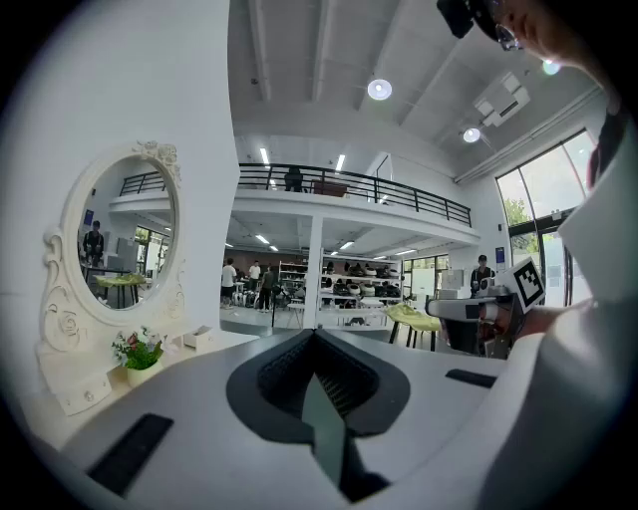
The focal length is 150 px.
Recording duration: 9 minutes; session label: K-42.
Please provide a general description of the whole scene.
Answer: The photo shows a bright, high-ceilinged indoor space with a railed upper level, large windows and several people in the background. On the left, an ornate cream-coloured oval mirror stands near a small potted arrangement of flowers. Part of a gripper fills the foreground, and part of a person's face is visible at the upper right.
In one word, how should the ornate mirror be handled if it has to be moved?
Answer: Carefully
What distance separates point <326, 169> from the camera? In metres, please. A rough figure will do.
Answer: 3.4 m
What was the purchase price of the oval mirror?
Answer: The photo cannot show that.
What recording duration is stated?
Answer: 9 minutes
Say which is more distant from the camera: point <346, 231> or the point at <197, 338>.
Answer: point <346, 231>
Quick one: depth of point <271, 183>? In metres, please. A rough figure will do.
Answer: 3.2 m
